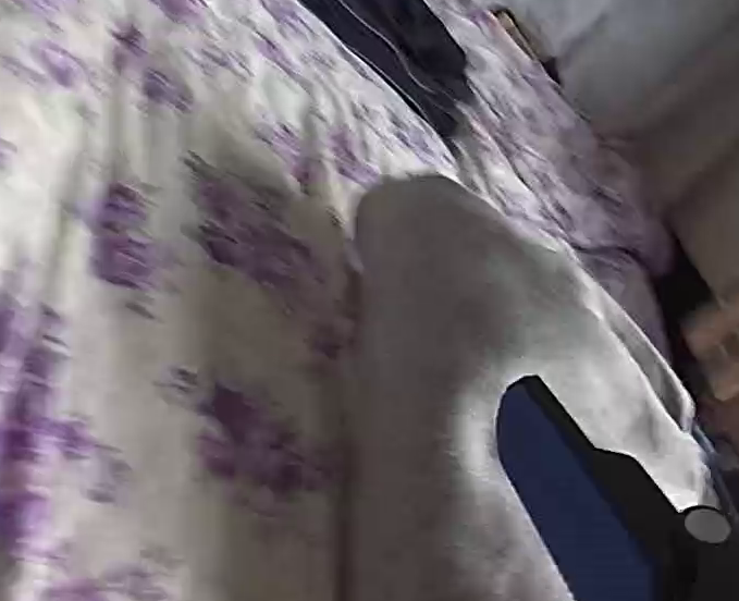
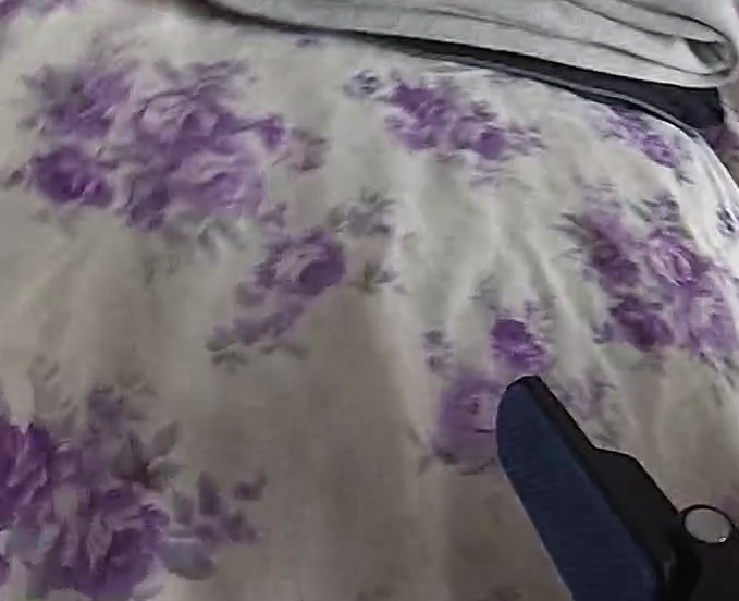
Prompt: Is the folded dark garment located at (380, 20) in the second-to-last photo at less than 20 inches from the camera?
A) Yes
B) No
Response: B) No

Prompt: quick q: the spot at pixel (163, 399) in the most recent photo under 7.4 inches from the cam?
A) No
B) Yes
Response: B) Yes

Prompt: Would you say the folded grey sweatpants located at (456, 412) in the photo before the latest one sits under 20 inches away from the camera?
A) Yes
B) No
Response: A) Yes

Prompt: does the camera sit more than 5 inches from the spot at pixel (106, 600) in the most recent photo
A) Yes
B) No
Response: B) No

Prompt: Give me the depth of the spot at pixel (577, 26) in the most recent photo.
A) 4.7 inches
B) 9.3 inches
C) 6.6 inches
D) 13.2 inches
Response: B) 9.3 inches

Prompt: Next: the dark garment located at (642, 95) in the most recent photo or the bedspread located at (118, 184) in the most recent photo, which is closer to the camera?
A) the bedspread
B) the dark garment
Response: A) the bedspread

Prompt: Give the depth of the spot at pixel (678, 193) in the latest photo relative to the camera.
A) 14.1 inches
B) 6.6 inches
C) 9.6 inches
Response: C) 9.6 inches

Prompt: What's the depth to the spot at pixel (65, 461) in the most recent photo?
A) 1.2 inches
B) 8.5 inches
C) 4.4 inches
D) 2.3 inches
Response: C) 4.4 inches

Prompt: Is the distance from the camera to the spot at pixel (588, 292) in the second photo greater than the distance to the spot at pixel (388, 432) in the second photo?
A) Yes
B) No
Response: A) Yes

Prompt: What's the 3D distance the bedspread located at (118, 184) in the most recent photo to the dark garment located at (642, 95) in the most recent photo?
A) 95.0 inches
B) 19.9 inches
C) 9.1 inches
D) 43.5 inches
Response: C) 9.1 inches

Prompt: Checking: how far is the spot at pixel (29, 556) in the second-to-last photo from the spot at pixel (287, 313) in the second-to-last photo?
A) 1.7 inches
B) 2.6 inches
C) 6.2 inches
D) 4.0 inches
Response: C) 6.2 inches

